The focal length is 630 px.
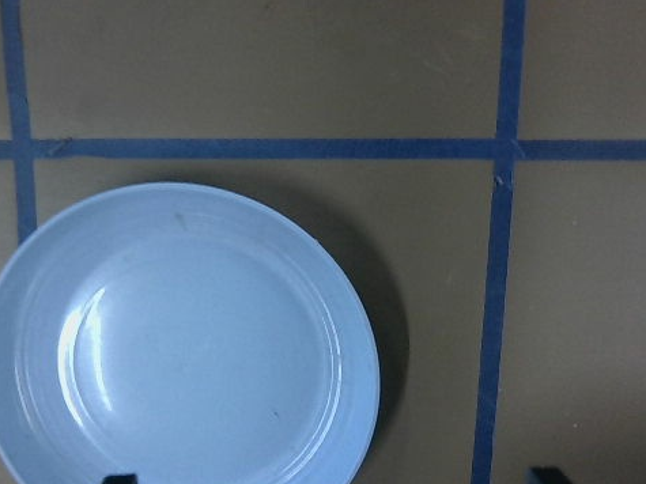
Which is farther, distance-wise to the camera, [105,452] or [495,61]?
[105,452]

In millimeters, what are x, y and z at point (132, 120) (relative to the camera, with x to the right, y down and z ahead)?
(-94, -60, 309)

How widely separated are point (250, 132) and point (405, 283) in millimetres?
108

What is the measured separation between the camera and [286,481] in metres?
0.331

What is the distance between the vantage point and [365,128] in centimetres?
31.0

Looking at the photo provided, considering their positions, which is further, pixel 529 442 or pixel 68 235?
pixel 529 442

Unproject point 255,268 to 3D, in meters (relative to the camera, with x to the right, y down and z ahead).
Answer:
(-0.034, 0.013, 0.316)

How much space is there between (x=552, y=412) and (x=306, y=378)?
12.8cm

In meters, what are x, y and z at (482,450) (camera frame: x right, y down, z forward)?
(0.084, 0.110, 0.336)

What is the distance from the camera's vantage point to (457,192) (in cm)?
31.5

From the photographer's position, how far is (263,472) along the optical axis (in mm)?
333

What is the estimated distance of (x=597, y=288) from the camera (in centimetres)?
32.2

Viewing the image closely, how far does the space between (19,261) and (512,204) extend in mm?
241

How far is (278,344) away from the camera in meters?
0.323

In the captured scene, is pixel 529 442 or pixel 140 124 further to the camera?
pixel 529 442

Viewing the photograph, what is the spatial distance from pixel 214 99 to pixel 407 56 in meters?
0.095

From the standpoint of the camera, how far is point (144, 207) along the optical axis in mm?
304

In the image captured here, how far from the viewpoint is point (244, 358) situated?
324mm

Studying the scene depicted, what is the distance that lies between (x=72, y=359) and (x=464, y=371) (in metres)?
0.204

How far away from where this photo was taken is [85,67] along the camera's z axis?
0.999 ft

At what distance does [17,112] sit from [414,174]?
20.0 centimetres
